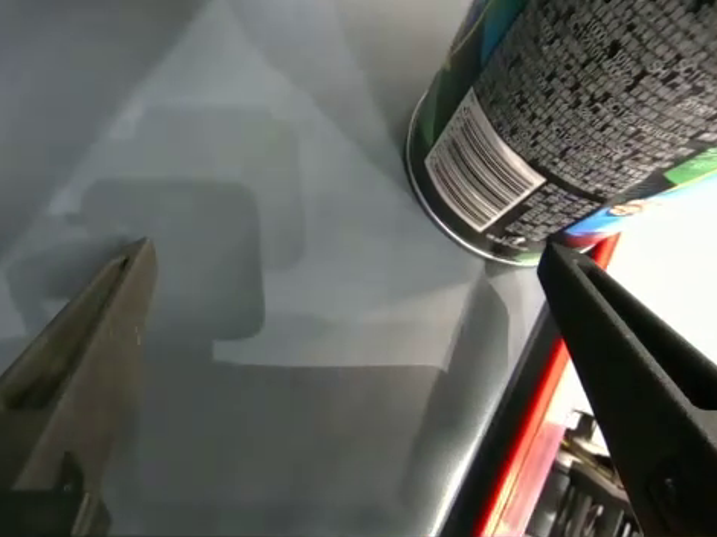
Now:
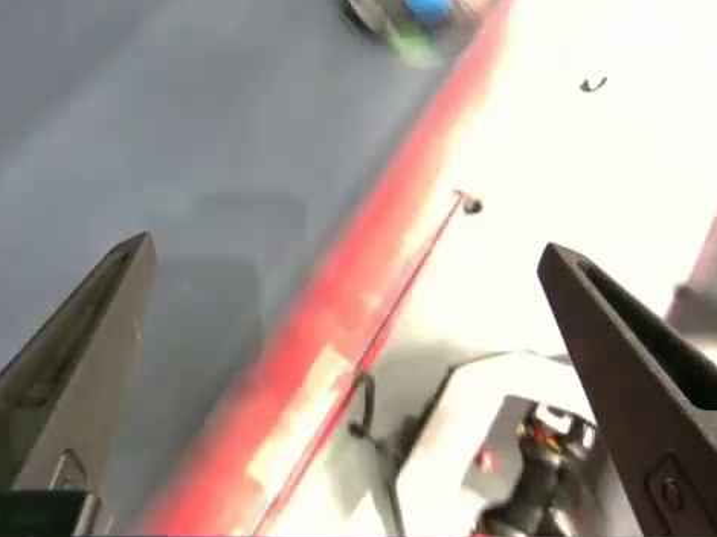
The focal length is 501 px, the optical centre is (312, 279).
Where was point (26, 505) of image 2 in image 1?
on the gripper
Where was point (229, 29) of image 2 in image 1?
[254, 160]
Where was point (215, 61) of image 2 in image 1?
[237, 226]
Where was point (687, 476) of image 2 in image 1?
on the gripper
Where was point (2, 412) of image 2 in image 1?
on the gripper
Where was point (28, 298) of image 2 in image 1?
out of view
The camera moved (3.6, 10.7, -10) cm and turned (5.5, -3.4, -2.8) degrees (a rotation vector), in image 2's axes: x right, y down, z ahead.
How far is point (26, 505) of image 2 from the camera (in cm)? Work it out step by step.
Match in image 1: it moves with the camera, so can't triangulate
Depth ≈ 6.3 cm
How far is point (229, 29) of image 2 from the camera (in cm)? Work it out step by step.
Match in image 1: (254, 160)
Lens distortion: small
Corrected for the turn = (254, 160) rotated by (-5.5, 3.4, 2.8) degrees = (289, 208)
Disparity in y = 208 - 29 = 179 px
Pixels from centre = 208 - 279 = -71 px
Depth = (focal length · move down - pixels from centre · move ahead) / disparity = (501 · 10.7 - (-71) · (-10)) / 179 = (5360.7 - 710) / 179 = 4650.7 / 179 = 26.0 cm
